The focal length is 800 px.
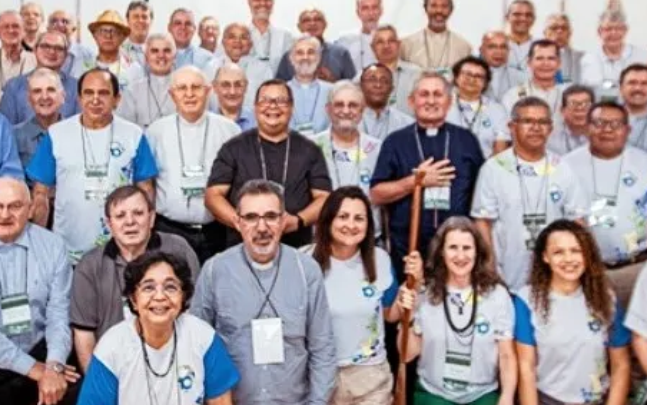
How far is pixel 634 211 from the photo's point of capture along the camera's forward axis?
12.1 feet

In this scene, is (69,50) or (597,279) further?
(69,50)

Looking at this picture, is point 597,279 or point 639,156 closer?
point 597,279

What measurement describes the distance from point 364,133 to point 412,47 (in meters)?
2.14

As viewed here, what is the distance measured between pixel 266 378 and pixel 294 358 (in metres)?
0.13

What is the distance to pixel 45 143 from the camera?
141 inches

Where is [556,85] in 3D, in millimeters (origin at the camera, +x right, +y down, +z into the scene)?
(1487, -756, 5208)

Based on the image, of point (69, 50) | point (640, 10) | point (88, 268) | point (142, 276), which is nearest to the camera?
point (142, 276)

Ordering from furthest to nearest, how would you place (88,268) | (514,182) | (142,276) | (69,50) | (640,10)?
1. (640,10)
2. (69,50)
3. (514,182)
4. (88,268)
5. (142,276)

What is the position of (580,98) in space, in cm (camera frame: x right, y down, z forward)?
(133, -54, 422)

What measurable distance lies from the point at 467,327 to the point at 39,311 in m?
1.73

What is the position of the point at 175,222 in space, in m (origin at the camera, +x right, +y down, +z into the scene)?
(-0.71, 0.10, 3.76)

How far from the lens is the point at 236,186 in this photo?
3609mm

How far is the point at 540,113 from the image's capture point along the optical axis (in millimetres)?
3544

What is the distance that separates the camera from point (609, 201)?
3.68 meters

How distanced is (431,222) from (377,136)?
0.93 metres

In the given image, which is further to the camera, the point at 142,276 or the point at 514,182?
the point at 514,182

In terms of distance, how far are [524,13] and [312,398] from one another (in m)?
3.87

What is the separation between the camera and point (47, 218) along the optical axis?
3758 mm

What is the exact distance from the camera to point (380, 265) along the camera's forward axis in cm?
326

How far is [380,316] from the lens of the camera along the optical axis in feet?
10.5

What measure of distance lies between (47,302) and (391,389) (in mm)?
1443

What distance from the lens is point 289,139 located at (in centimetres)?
370
